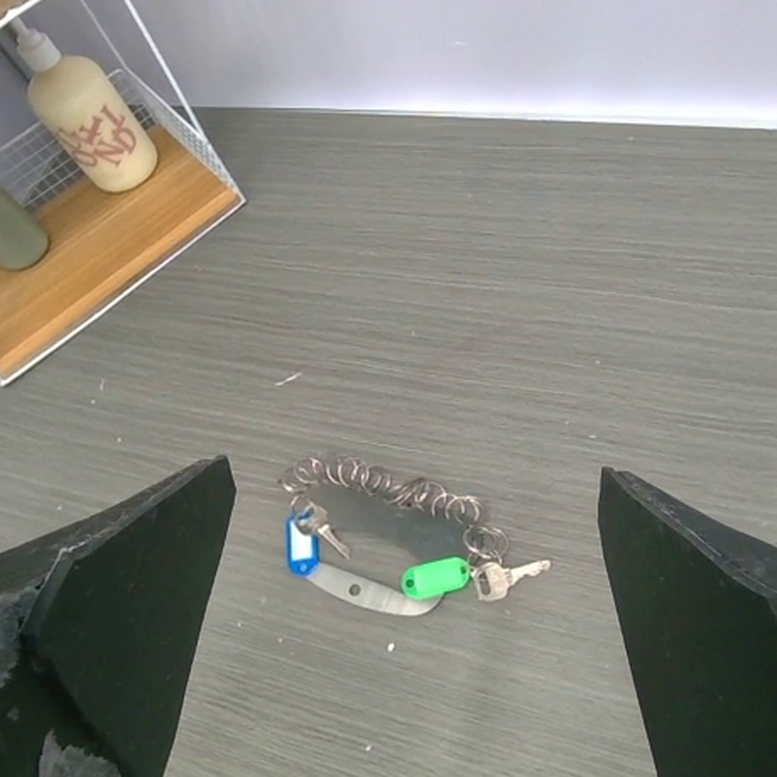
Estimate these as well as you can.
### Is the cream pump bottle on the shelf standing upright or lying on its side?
Standing upright

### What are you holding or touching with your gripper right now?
Your gripper is open and isn't holding anything.

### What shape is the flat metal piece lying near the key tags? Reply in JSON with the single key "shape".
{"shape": "curved strip"}

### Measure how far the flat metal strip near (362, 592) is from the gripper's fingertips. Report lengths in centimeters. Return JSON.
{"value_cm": 33.4}

